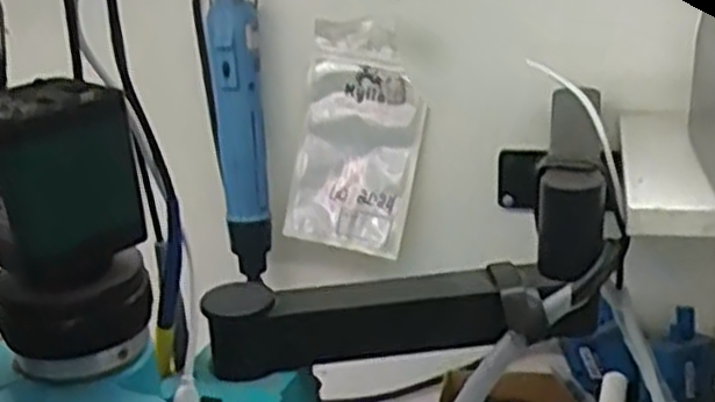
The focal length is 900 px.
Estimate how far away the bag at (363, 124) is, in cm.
66.5
